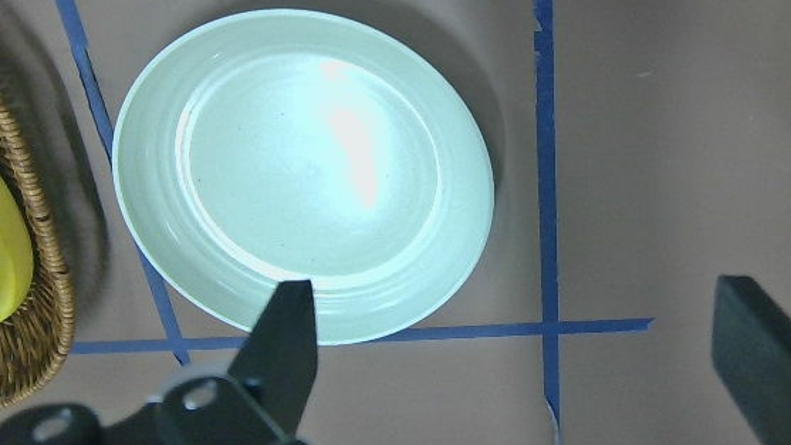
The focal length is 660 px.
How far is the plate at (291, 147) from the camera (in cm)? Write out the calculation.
True span ≈ 19.4 cm
Edge pixels: (114, 140), (491, 209)
Span in the image = sqrt((491 - 114)^2 + (209 - 140)^2) = 383 px
Distance = focal length * true span / span in the image = 660 * 19.4 / 383 = 33.4 cm
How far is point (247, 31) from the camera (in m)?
0.314
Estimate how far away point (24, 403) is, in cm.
44.8
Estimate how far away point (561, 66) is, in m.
0.337
